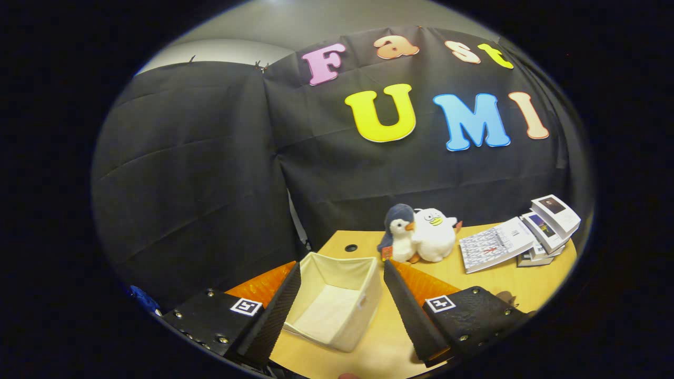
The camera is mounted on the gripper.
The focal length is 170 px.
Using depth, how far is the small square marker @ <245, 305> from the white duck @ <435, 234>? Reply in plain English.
Straight-line distance, the small square marker @ <245, 305> to the white duck @ <435, 234>: 50.8 cm.
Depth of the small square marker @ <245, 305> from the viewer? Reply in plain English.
The camera is separated from the small square marker @ <245, 305> by 6.2 cm.
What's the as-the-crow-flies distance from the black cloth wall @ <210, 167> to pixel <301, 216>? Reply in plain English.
Measured in 3D, the distance from the black cloth wall @ <210, 167> to pixel <301, 216> is 62.3 cm.
